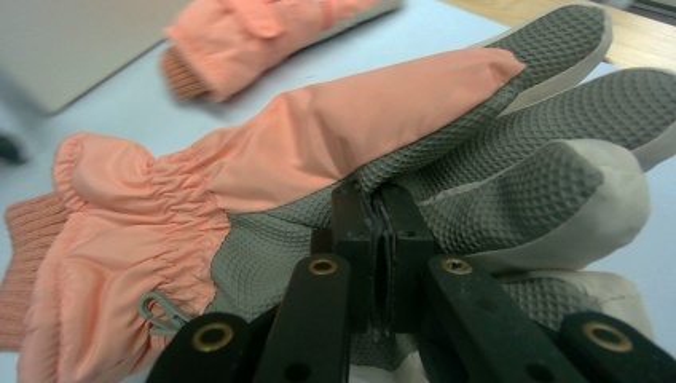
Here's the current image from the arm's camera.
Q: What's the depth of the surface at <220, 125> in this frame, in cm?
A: 24.7 centimetres or so.
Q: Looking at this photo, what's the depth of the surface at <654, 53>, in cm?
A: Estimated at 25.2 centimetres.
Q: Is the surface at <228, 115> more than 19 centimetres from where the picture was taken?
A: Yes.
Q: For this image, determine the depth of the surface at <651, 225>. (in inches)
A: About 7.5 inches from the camera.
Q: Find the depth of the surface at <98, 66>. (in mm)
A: Roughly 277 millimetres.
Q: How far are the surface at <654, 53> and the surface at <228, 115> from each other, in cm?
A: It's about 31.4 centimetres.
